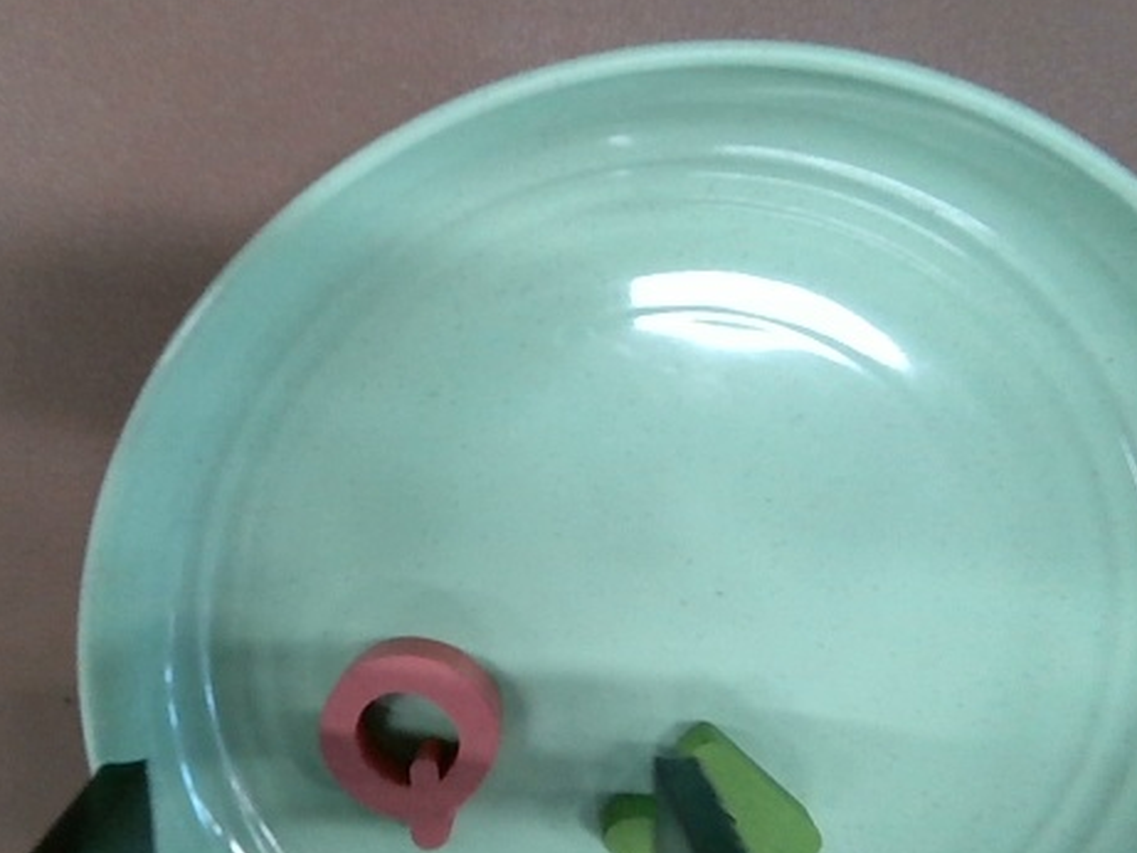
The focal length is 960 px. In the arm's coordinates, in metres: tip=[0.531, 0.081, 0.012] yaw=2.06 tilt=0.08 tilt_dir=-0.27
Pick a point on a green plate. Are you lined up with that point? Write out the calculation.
Green plate: pixel (953, 408)
Going straight down, the gripper lands at: (406, 762)
Gap right in the picture ≈ 0.094 m
Gap up in the picture ≈ 0.063 m
Picture right, in the arm's axes = (cos(yaw), sin(yaw)) = (cos(2.06), sin(2.06)) = (-0.470, 0.883)
Picture up, in the arm's axes = (-sin(yaw), cos(yaw)) = (-0.883, -0.470)
Move = gap right * picture right + gap up * picture up = 0.094 * (-0.470, 0.883) + 0.063 * (-0.883, -0.470) = (-0.100, 0.053) m
Target = tip + move = (0.531, 0.081) + (-0.100, 0.053) = (0.431, 0.134) m
Length of the move = sqrt((-0.100)^2 + 0.053^2) = 0.113 m
Lined up (within 0.02 m)? 0.113 >= 0.02, so no
